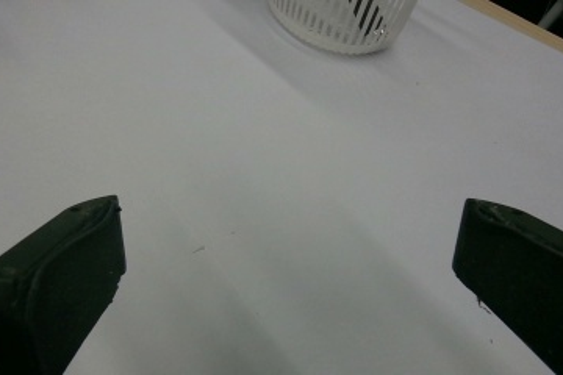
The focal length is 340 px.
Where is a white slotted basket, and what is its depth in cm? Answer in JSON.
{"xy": [347, 27], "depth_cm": 25.5}
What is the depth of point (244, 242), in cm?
17.4
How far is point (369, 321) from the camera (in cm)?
15.8
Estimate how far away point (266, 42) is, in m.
0.278
